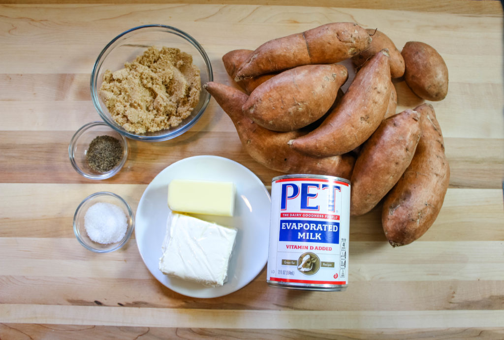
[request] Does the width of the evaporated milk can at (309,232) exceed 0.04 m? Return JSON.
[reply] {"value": true}
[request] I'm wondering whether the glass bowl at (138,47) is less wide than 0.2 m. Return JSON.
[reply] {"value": true}
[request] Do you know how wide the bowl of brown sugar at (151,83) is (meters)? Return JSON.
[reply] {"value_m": 0.113}
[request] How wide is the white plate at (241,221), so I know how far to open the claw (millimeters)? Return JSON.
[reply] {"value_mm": 129}
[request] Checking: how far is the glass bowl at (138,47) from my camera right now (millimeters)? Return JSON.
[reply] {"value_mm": 443}
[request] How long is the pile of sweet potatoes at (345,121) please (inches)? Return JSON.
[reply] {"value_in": 8.8}
